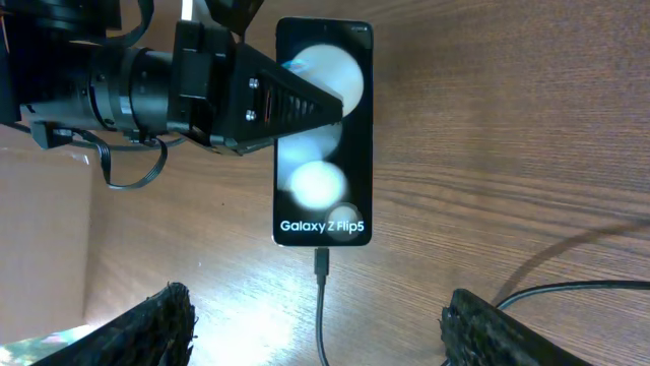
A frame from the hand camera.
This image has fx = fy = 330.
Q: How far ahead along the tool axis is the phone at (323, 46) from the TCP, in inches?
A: 7.3 inches
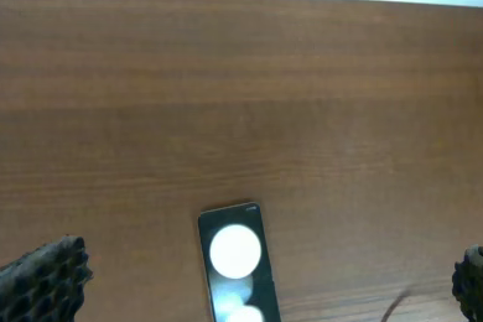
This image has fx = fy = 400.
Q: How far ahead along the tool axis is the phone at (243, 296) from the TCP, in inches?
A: 9.1 inches
